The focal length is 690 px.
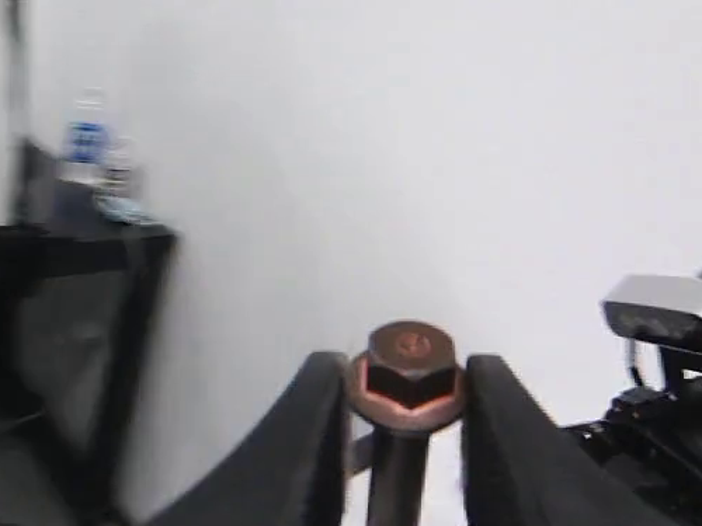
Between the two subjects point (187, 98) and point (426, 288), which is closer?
point (426, 288)

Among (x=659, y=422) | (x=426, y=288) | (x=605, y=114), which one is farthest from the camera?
(x=426, y=288)

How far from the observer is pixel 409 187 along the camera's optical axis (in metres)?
0.656

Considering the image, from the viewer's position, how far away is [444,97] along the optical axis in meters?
0.617

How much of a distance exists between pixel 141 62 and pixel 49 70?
209 millimetres

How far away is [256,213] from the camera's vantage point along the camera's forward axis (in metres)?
0.793

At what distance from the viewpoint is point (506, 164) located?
23.21 inches

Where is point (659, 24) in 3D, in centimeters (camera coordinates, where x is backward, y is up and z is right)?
(-49.6, 17.7, 22.9)

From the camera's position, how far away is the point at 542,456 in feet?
0.277

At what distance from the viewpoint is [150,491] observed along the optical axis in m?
1.005

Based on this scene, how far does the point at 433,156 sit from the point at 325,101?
0.467ft

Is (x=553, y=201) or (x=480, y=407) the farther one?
(x=553, y=201)

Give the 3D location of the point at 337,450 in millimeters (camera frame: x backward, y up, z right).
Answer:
(-110, -29, -2)

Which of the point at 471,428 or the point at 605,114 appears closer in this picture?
the point at 471,428

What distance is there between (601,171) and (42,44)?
83.1 cm

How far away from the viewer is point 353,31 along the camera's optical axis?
2.202ft

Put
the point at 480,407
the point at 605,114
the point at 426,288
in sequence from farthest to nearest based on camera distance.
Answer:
1. the point at 426,288
2. the point at 605,114
3. the point at 480,407

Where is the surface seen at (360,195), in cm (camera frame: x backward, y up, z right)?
(-69.5, 6.8, 0.9)

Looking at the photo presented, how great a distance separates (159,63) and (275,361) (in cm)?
39.2

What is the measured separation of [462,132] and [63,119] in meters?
0.645

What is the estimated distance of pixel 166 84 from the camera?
0.858 m

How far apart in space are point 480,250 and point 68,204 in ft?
1.880

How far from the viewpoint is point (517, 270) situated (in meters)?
0.600
